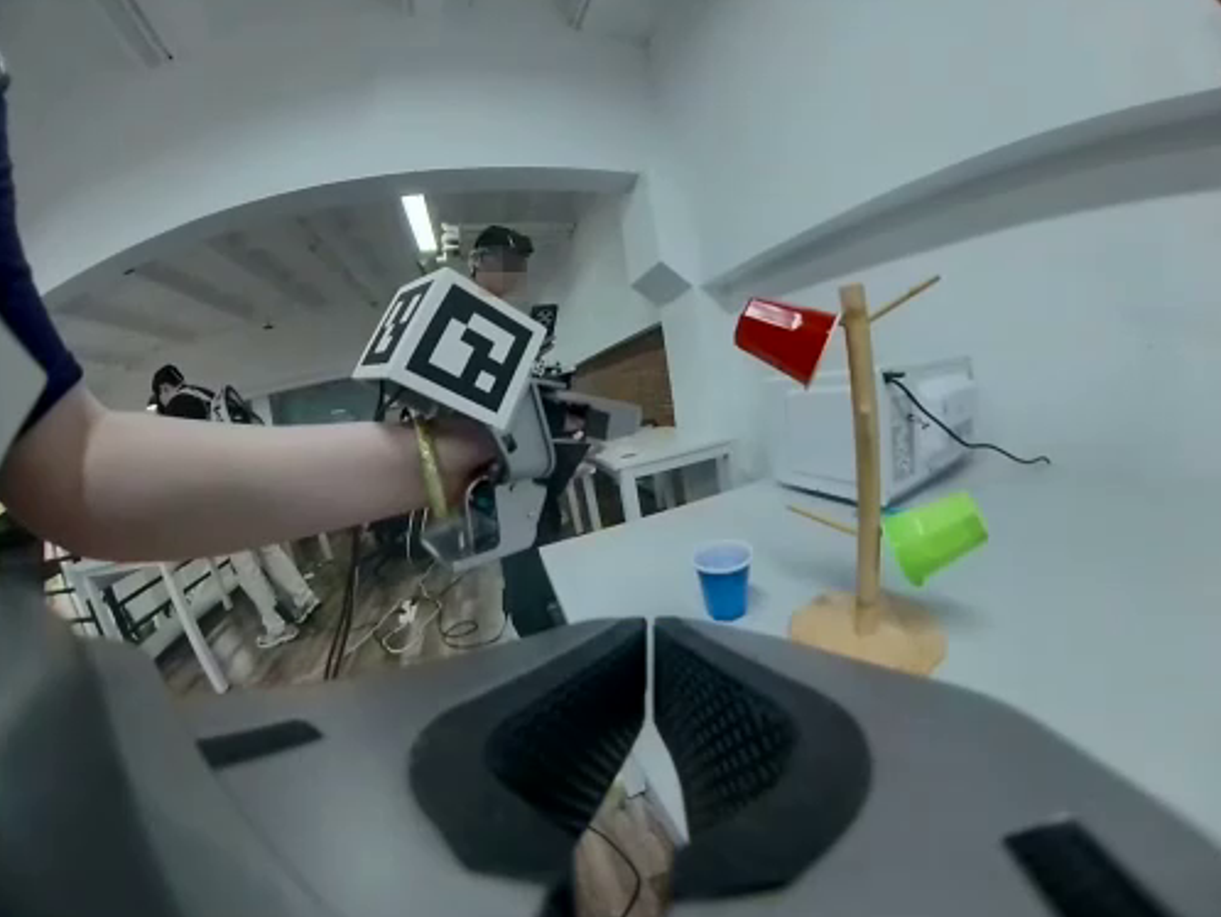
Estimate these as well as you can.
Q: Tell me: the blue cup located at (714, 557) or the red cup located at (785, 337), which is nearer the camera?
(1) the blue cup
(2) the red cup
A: 2
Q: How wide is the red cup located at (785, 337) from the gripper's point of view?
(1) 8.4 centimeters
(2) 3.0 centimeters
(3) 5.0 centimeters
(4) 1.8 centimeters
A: 3
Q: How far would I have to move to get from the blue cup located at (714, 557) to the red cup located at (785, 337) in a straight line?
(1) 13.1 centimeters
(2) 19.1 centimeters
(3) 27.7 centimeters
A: 3
